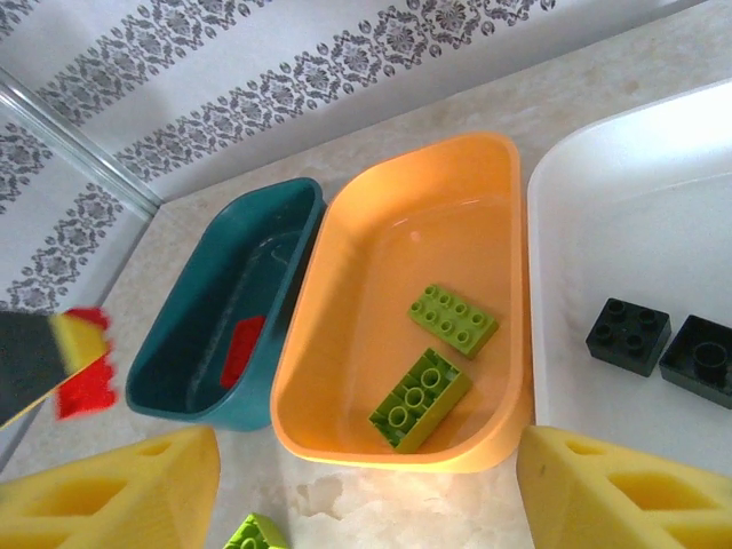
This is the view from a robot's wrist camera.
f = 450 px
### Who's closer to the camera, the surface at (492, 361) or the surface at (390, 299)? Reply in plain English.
The surface at (492, 361) is closer to the camera.

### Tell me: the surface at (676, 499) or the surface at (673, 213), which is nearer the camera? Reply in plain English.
The surface at (676, 499) is the nearer one.

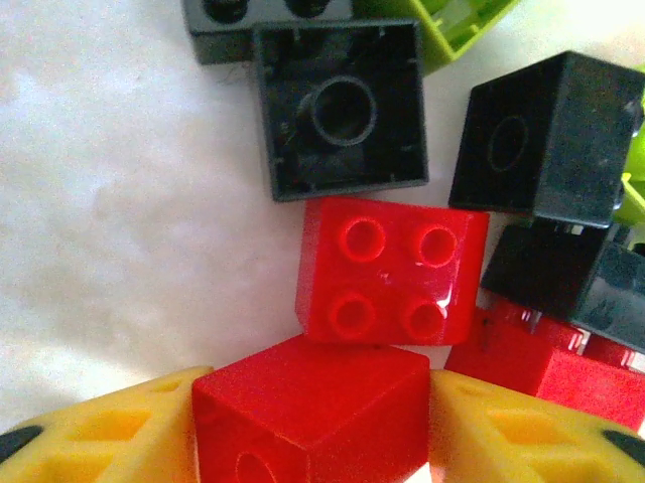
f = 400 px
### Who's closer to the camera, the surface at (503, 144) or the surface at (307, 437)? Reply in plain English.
The surface at (307, 437) is closer to the camera.

